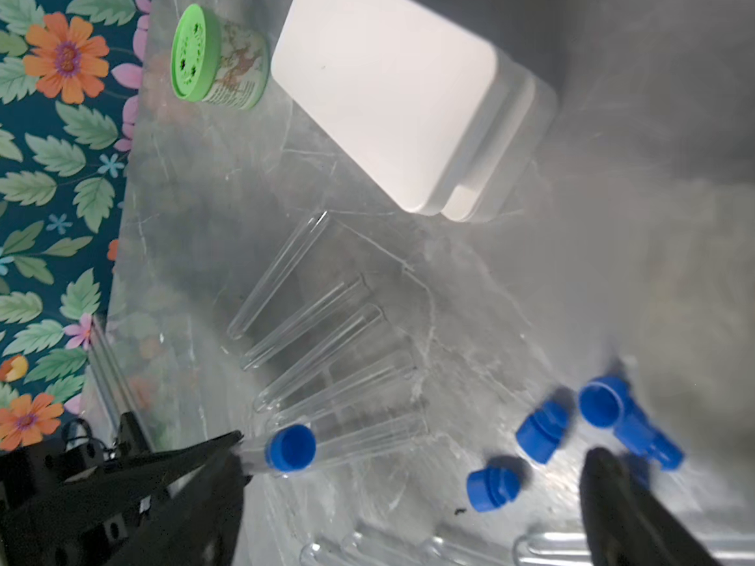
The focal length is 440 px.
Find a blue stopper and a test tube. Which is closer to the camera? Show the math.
Blue stopper: at (541, 434), depth ≈ 17.6 cm
Test tube: at (311, 228), depth ≈ 30.4 cm
Depths: 17.6 < 30.4
Answer: blue stopper
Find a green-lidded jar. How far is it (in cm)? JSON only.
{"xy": [220, 70], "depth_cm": 32.8}
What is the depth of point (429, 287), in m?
0.231
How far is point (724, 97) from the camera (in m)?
0.149
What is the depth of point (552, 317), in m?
0.185
